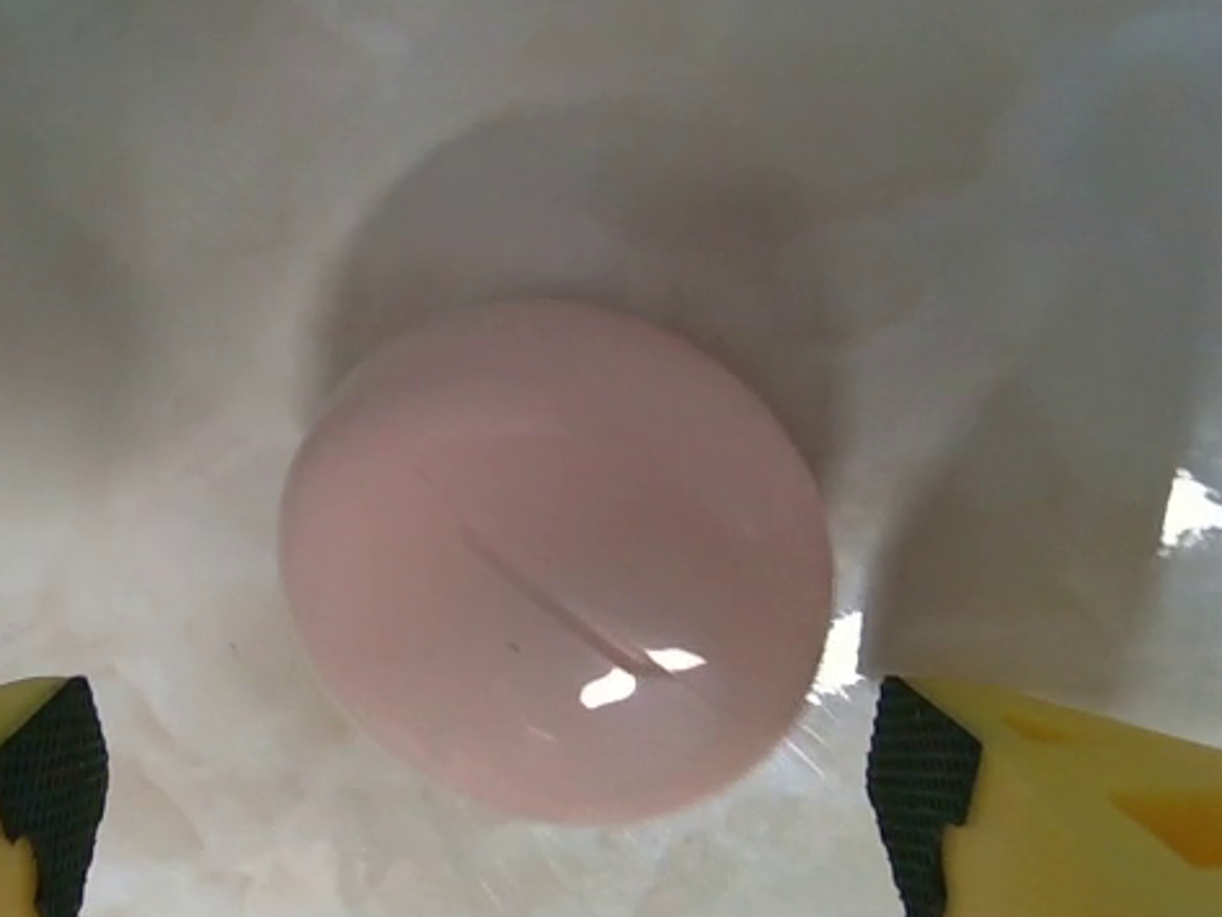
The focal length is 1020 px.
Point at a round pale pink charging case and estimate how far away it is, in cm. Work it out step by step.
Pixel: (561, 564)
Edges: (311, 435), (808, 684)
Apparent size = sqrt((808 - 311)^2 + (684 - 435)^2) = 556 px
Physical size ≈ 4.8 cm
Distance from the camera = focal length * physical size / apparent size = 1020 * 4.8 / 556 = 8.8 cm
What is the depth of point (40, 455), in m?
0.119
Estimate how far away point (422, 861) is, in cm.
12.5
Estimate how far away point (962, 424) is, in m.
0.089
